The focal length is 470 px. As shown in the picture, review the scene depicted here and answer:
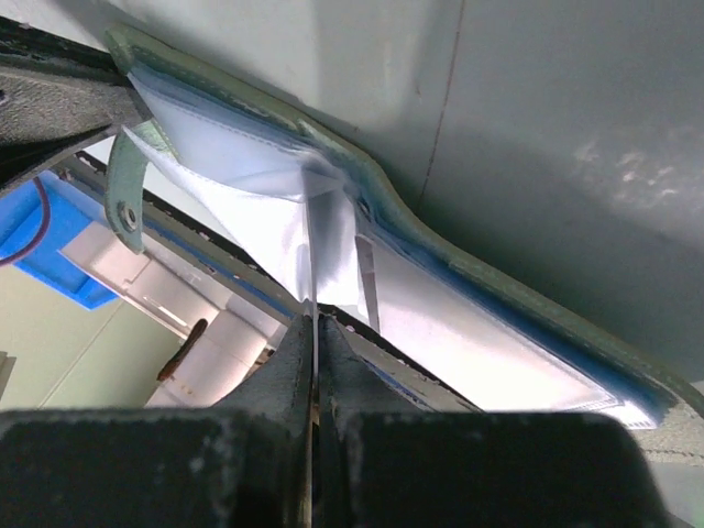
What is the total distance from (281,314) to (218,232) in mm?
97

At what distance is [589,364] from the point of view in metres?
0.095

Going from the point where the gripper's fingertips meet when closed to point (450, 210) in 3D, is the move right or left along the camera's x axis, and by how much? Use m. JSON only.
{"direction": "right", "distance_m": 0.031}

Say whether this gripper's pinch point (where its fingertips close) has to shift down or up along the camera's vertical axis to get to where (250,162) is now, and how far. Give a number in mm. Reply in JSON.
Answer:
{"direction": "up", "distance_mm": 44}

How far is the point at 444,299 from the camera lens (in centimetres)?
11.7

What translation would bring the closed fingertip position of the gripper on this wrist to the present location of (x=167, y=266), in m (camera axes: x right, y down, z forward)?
(-0.231, -0.014, 0.457)

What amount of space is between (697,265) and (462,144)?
3.9 cm

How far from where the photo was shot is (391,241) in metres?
0.107

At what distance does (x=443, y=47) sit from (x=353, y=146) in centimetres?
3.4

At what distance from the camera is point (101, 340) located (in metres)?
1.587

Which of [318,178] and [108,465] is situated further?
[318,178]

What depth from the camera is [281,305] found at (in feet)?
1.018

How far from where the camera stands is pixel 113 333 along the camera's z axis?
1.618 meters

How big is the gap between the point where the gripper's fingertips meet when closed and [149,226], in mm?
253

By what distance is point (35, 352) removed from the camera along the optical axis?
1388 millimetres

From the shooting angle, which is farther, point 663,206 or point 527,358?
point 527,358

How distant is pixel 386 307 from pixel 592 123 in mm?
93

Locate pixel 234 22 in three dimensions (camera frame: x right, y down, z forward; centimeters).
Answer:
(-2.1, -4.4, 8.5)

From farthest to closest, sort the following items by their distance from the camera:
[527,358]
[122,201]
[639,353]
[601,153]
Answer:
[122,201], [527,358], [639,353], [601,153]

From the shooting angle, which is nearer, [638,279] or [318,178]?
[638,279]

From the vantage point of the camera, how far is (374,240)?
0.111m

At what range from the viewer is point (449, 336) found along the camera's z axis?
0.140 metres

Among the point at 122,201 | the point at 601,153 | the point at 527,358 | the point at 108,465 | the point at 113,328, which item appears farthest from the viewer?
the point at 113,328

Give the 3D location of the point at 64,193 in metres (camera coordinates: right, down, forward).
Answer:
(-0.369, -0.091, 0.579)

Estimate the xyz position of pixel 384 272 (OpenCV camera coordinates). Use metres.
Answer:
(0.008, 0.002, 0.124)

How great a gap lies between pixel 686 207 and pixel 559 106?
0.022 metres
